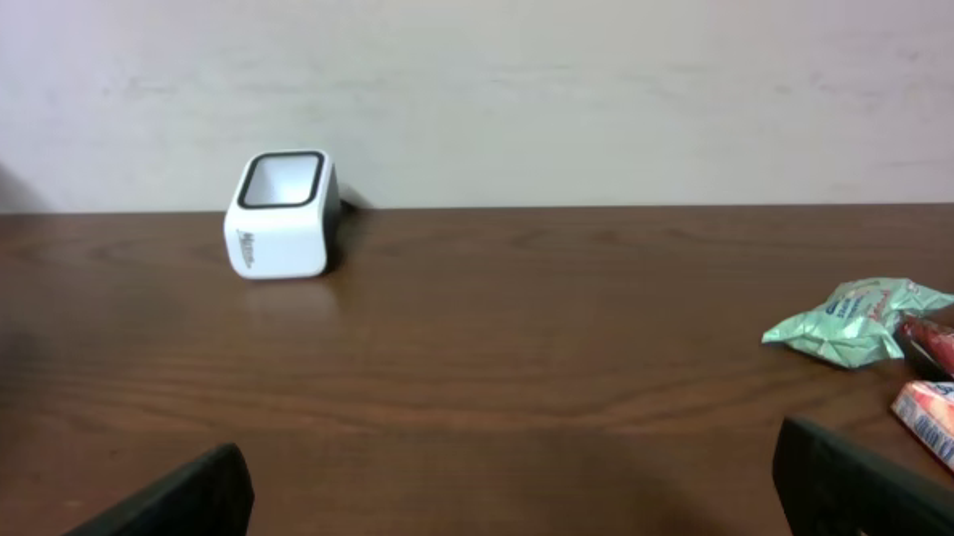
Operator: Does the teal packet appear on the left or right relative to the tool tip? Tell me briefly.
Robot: My answer: right.
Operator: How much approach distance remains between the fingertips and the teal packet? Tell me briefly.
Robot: Roughly 23.2 centimetres ahead of the tips.
